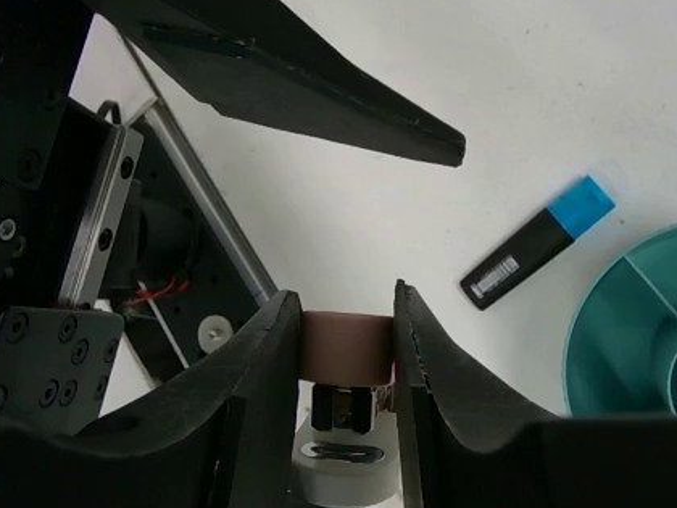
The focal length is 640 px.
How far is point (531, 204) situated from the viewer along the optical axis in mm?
398

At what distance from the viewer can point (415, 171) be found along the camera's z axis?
42.8 cm

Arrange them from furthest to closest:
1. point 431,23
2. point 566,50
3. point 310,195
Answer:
point 310,195, point 431,23, point 566,50

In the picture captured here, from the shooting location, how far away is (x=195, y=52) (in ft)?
0.425

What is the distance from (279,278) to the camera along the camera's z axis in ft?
1.524

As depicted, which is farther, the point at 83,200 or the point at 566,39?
the point at 566,39

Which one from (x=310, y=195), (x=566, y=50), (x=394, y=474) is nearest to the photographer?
(x=394, y=474)

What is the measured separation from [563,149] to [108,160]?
304mm

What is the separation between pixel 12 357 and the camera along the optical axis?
134 mm

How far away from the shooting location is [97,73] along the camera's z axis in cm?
53.2

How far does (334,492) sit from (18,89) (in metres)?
0.105

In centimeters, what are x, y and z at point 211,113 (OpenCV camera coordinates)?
(-9.8, -10.9, 49.3)

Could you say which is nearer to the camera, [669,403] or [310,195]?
[669,403]

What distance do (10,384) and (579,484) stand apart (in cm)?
13.2

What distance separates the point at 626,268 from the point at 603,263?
8.7cm

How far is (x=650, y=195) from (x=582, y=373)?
0.407 ft

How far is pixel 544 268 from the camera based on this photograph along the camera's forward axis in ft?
1.289

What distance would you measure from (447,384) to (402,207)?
1.140 feet

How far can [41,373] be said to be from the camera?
144mm

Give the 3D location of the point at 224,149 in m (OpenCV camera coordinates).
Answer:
(-0.086, -0.080, 0.487)

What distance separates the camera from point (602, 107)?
0.382 metres

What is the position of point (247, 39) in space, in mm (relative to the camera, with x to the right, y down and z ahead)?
(-18, -43, 126)

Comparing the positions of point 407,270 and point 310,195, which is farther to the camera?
point 310,195
